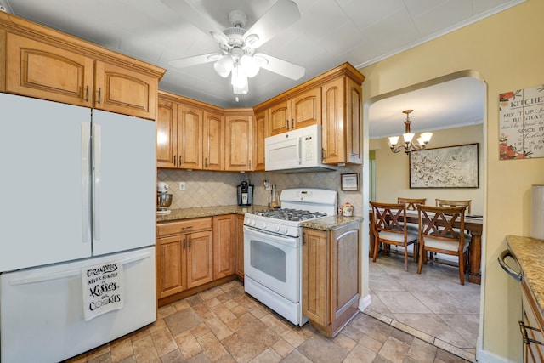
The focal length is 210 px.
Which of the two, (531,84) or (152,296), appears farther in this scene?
(152,296)

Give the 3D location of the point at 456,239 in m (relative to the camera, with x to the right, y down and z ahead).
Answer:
(2.28, 0.72, 2.62)

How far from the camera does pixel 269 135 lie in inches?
104

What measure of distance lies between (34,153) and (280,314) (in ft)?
7.30

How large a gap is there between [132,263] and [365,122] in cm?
246

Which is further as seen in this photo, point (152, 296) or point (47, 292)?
point (152, 296)

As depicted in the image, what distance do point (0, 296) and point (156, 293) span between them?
3.22ft

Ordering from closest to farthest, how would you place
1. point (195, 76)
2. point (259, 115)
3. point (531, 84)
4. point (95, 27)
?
point (531, 84) → point (95, 27) → point (195, 76) → point (259, 115)

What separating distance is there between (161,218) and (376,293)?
2.46 meters

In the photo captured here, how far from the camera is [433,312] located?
6.68 feet

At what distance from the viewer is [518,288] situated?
1.37 m

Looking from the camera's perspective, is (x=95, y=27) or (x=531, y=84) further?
(x=95, y=27)

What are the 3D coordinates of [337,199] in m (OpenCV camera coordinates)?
(0.71, 0.20, 2.30)

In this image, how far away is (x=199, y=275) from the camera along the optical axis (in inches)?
92.7

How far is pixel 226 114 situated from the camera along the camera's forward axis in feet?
9.52

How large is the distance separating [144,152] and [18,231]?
2.89 ft

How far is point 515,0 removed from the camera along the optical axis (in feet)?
4.45

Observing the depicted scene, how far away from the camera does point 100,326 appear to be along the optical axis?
1.57 meters

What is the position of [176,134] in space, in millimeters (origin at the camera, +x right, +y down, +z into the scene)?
(-1124, -550, 2479)

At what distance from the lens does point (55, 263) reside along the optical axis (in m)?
1.43

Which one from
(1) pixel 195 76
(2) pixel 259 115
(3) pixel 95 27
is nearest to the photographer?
(3) pixel 95 27

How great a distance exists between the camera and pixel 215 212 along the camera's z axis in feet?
8.20

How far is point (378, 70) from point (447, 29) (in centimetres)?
53
